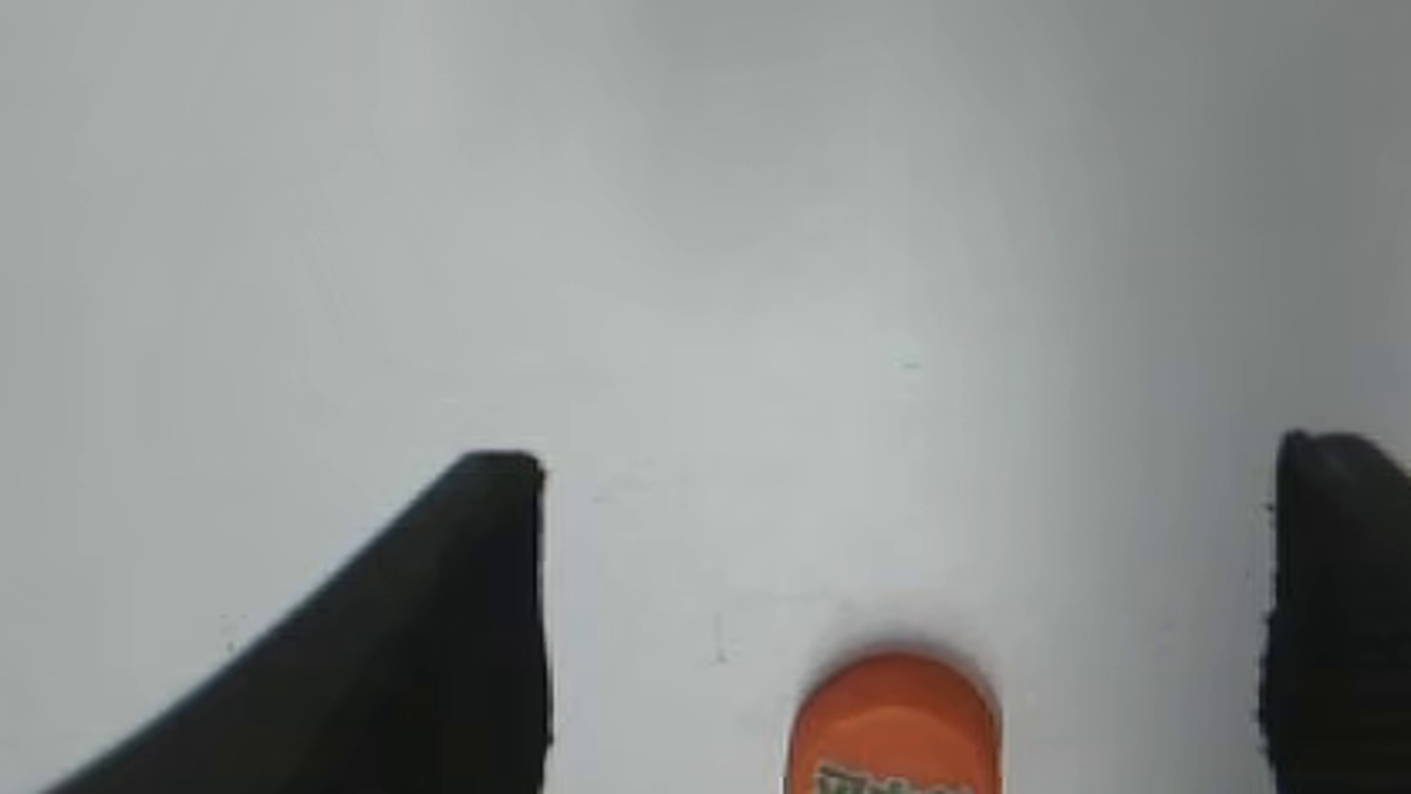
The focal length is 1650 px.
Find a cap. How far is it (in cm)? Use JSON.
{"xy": [896, 768], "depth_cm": 21.6}
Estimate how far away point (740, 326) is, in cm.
21.5
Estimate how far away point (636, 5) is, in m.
0.205
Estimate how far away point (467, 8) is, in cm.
20.6
